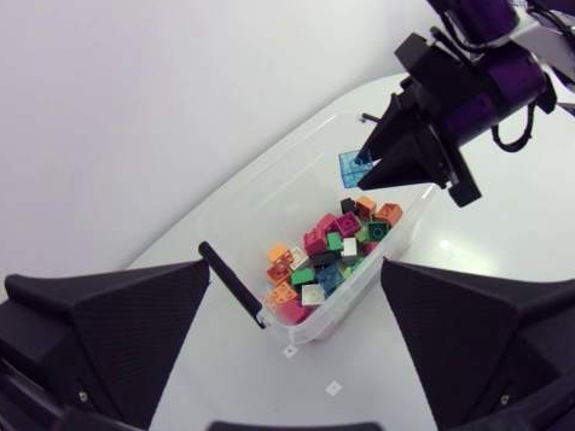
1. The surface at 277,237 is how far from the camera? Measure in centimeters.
40.5
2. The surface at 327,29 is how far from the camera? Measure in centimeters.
59.9
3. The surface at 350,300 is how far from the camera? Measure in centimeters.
22.7
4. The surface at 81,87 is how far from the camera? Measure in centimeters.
31.9
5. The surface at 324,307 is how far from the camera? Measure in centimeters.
21.7
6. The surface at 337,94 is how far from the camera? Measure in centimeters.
75.3
